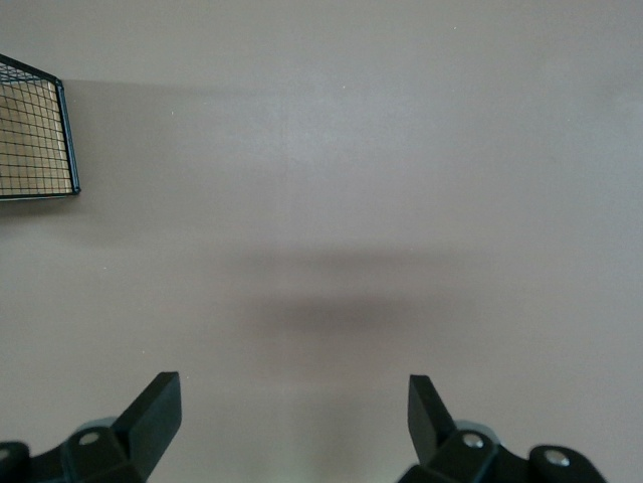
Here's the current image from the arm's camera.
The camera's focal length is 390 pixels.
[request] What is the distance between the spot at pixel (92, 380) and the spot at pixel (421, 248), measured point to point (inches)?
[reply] 21.2
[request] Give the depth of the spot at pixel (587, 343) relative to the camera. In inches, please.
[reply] 22.7
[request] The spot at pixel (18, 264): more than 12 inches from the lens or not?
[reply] yes
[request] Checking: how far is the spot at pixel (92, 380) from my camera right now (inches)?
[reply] 23.5
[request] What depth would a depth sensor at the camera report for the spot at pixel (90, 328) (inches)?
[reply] 22.9
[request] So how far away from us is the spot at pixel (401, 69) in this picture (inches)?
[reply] 20.3
